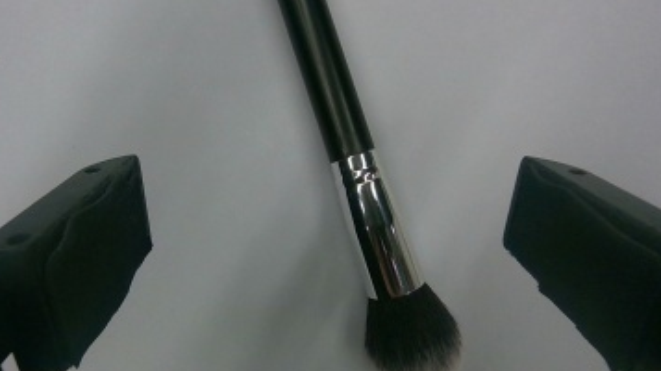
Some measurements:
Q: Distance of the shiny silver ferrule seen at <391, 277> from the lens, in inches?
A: 5.5
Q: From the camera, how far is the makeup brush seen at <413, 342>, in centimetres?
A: 13.8
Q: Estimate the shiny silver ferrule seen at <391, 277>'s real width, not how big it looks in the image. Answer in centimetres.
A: 1.7
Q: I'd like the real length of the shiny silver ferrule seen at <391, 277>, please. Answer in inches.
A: 2.0
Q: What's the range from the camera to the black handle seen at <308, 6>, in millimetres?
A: 140
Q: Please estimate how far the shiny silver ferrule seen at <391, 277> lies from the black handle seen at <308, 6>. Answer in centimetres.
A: 9.9
